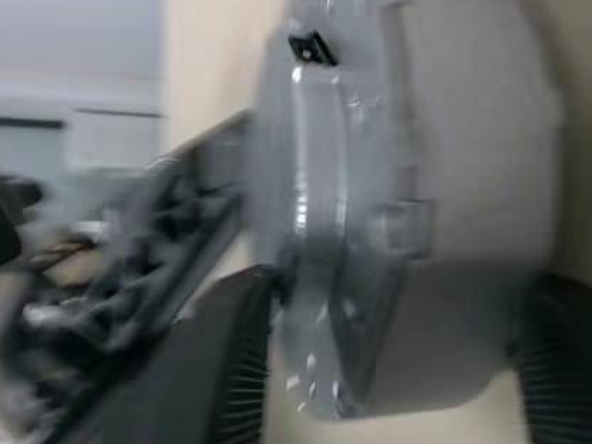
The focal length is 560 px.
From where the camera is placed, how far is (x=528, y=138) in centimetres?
8.0

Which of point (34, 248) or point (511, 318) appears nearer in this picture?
point (511, 318)

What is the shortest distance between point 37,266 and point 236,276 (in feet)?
0.33

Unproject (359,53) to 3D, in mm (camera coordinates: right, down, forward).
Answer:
(10, -26, 86)

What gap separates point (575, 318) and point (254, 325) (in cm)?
4.5

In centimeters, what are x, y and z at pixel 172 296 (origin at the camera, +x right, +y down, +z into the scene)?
(-3.2, 1.9, 14.7)

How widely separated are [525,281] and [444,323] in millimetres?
14

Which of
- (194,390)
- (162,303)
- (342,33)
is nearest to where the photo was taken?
(194,390)

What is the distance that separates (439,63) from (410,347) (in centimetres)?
4.4

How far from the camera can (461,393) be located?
0.10 metres

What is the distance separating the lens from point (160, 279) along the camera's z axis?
146mm

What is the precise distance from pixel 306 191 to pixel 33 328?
11.3 cm

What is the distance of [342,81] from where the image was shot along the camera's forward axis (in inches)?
3.56

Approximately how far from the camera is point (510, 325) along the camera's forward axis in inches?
3.44

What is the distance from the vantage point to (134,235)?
0.15 meters

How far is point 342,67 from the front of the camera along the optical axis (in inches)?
3.59

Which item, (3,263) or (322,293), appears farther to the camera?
(3,263)

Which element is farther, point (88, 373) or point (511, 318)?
point (88, 373)

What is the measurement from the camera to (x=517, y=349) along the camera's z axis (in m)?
0.09

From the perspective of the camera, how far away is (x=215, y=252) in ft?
0.47

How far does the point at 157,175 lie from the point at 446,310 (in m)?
0.09

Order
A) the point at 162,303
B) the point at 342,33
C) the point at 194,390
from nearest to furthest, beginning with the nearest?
the point at 194,390 → the point at 342,33 → the point at 162,303

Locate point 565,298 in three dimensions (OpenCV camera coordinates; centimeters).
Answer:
(3.8, 1.1, 7.7)
